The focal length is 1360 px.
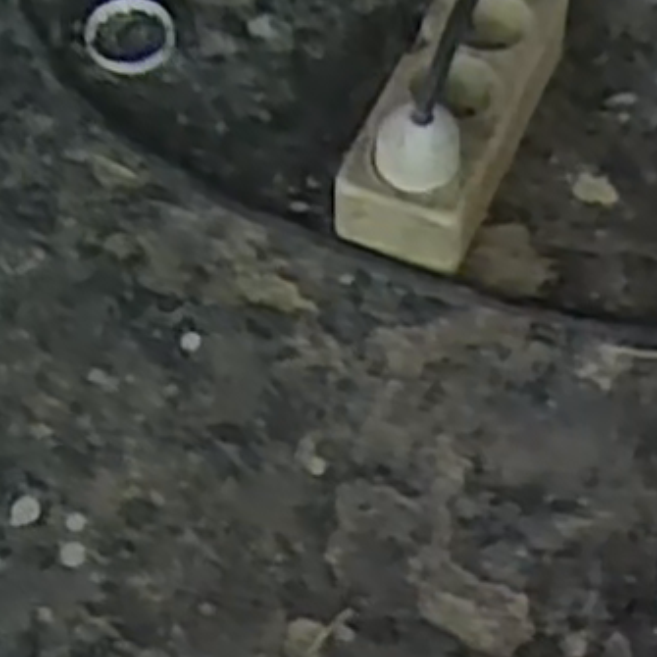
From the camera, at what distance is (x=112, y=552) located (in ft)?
1.739

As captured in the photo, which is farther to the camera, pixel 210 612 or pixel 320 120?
pixel 320 120

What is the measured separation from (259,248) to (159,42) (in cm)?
13.1

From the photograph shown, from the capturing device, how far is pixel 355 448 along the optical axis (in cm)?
54.8

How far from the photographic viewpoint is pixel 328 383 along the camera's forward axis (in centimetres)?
56.4

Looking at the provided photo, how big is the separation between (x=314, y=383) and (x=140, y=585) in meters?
0.110

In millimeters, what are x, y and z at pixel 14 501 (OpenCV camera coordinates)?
(-124, 69, 540)

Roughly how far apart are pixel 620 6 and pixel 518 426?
0.242 metres

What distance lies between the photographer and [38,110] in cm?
65.3

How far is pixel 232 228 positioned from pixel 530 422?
0.159 m

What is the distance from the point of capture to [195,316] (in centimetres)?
58.0

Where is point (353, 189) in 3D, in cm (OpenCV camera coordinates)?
(1.1, -5.6, 56.1)

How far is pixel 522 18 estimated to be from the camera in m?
0.631

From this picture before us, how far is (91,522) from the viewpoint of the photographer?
53.6cm

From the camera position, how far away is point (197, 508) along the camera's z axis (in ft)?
1.760

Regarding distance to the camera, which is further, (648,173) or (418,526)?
(648,173)

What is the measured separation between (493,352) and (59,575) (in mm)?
196

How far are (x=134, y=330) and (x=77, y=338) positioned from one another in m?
0.024

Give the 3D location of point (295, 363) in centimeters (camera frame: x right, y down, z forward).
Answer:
(-1.4, 1.5, 56.8)

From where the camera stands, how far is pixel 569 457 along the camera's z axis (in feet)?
1.774
